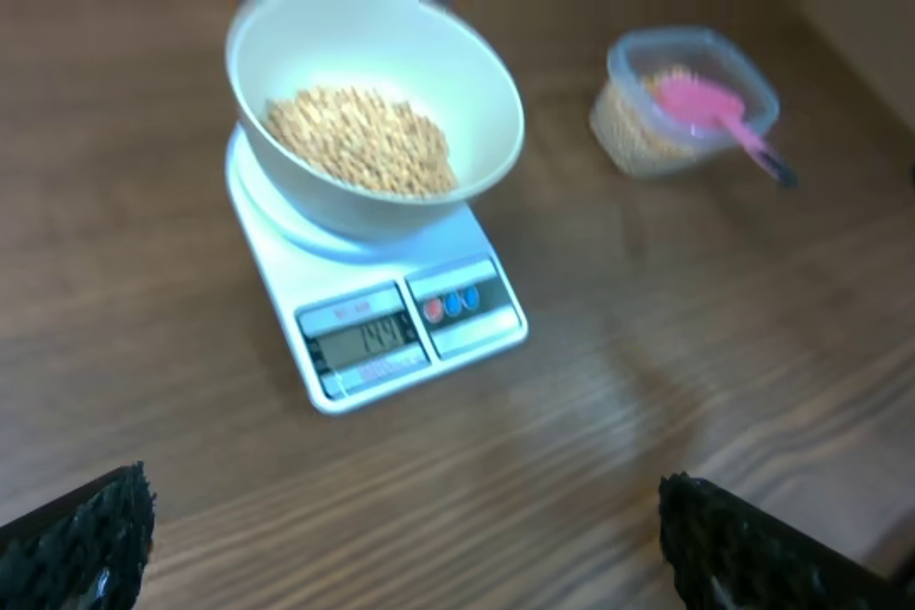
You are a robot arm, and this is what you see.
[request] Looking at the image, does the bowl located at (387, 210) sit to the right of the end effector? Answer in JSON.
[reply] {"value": false}
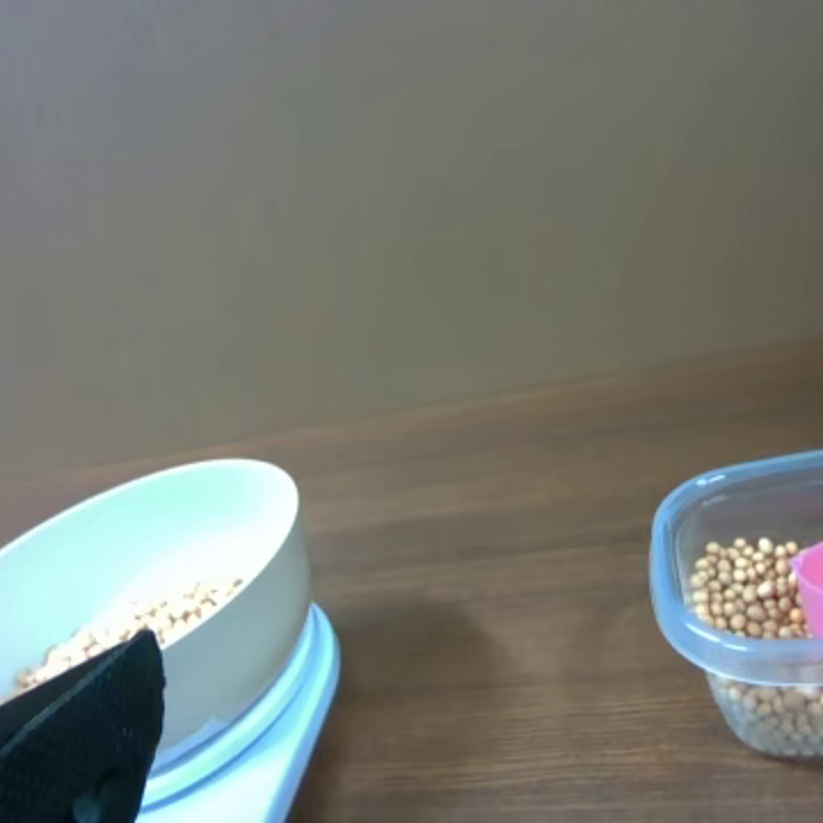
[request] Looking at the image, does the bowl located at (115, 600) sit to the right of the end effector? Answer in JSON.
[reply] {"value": false}
